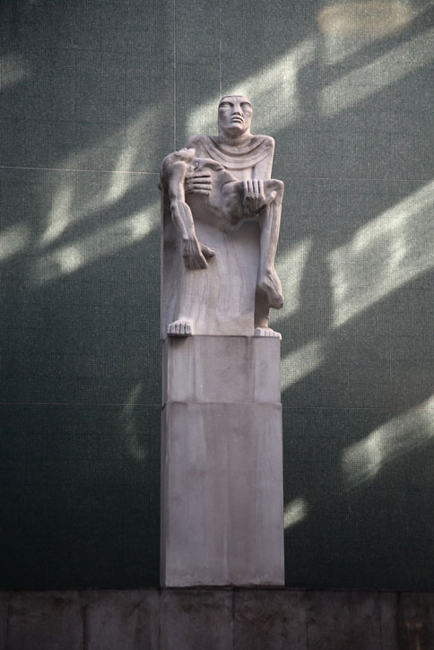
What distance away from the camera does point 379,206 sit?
18703mm

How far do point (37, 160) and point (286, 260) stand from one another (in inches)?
177

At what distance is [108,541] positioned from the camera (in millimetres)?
16875

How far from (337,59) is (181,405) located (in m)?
9.22

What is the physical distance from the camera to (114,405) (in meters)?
17.4

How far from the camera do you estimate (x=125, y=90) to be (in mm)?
18453

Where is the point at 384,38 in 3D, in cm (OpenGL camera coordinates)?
(299, 513, -1927)

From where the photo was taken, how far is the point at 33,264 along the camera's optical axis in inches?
699

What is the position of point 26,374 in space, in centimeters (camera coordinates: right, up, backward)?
(-307, -79, -1736)

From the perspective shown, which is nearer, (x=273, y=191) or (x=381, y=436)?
(x=273, y=191)

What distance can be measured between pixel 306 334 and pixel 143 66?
5399mm

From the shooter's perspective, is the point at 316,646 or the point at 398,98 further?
the point at 398,98

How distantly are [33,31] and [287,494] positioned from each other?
350 inches

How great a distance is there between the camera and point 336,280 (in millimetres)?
18344

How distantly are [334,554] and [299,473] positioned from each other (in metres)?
1.39

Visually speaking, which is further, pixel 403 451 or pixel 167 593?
pixel 403 451

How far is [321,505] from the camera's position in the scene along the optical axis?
57.2 feet

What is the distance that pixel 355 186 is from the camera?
18.7m

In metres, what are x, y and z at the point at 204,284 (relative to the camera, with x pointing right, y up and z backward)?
(-0.14, 0.48, -12.77)

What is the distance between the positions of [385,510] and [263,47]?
8.23 m

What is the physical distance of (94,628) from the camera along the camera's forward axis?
11.0 meters
